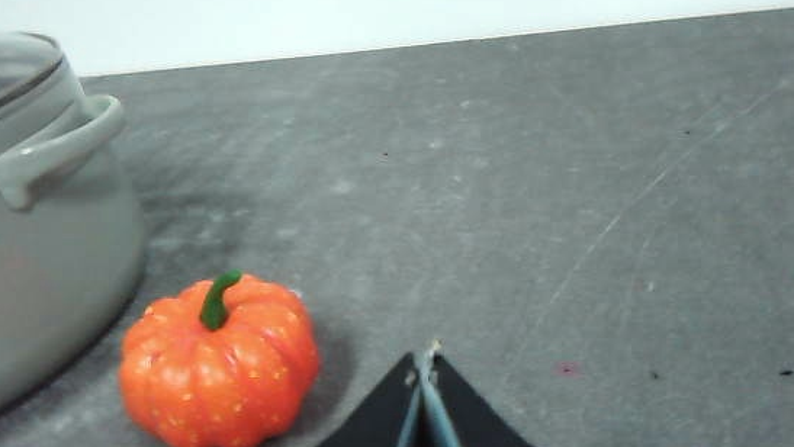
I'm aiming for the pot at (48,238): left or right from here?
left
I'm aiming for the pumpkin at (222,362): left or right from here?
left
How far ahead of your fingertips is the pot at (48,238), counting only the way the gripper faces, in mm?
167mm
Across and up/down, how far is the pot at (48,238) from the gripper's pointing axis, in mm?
left by 171mm, then down by 35mm
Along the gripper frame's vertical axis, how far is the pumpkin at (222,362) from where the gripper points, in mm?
down by 64mm
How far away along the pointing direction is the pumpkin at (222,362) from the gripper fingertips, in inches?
4in
